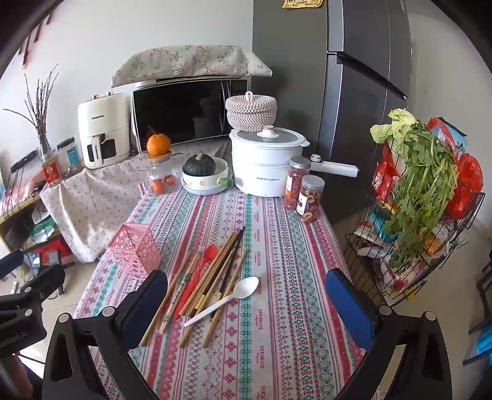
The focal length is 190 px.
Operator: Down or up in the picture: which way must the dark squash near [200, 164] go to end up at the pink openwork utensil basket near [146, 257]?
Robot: Down
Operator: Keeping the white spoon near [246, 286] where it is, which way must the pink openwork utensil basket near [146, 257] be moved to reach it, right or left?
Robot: Right
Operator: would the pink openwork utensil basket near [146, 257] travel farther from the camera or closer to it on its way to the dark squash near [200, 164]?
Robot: Farther
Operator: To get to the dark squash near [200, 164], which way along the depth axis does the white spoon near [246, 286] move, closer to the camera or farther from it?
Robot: Farther
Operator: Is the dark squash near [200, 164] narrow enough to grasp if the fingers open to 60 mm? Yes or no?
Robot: No
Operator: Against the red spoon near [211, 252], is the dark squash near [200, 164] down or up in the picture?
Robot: Up
